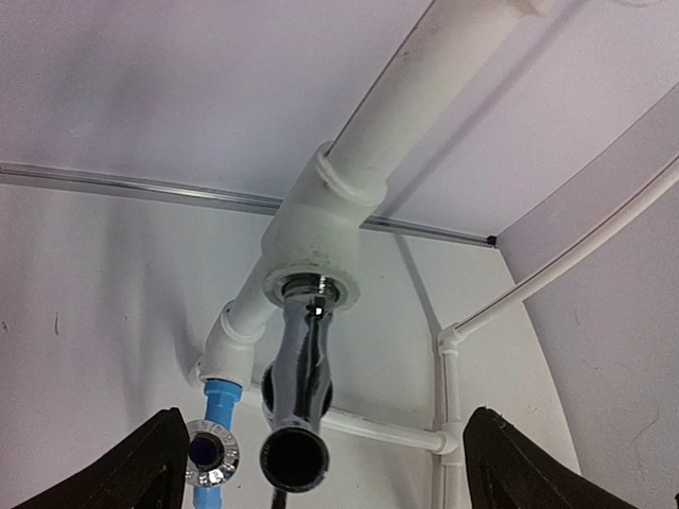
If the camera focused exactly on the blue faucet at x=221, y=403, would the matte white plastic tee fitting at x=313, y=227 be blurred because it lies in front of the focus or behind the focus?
in front of the focus

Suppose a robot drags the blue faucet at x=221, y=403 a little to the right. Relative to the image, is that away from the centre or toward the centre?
toward the centre

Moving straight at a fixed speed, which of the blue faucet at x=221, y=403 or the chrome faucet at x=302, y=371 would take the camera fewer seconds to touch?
the chrome faucet

